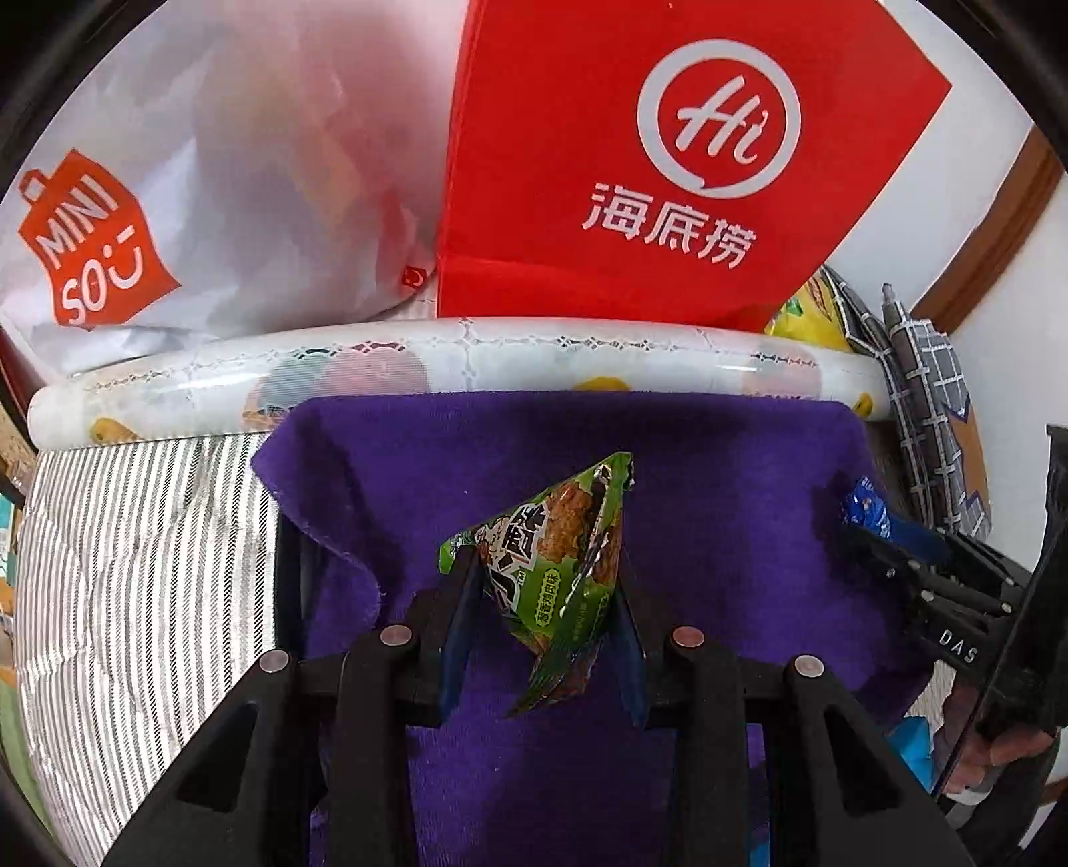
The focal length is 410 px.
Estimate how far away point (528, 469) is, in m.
0.184
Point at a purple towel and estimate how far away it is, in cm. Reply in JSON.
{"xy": [732, 513], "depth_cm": 20.2}
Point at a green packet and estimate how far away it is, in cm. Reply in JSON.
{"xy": [551, 552], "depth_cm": 10.0}
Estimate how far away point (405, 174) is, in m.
0.210
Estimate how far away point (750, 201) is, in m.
0.161
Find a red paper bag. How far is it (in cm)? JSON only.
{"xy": [661, 161], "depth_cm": 14.5}
